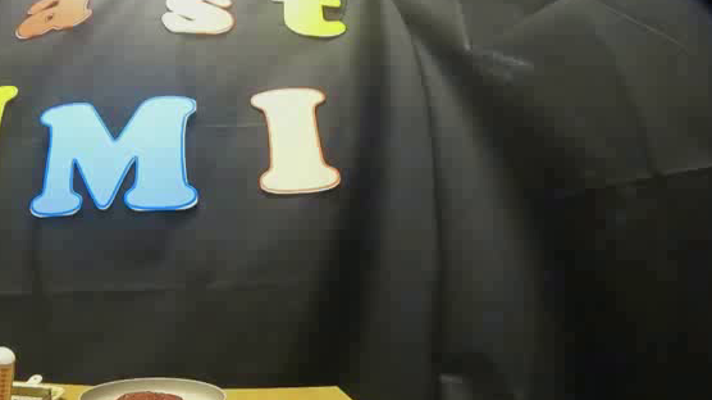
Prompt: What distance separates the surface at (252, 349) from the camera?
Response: approximately 70.0 cm

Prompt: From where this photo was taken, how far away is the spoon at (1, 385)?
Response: approximately 13.6 cm

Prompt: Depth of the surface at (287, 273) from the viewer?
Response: approximately 77.2 cm

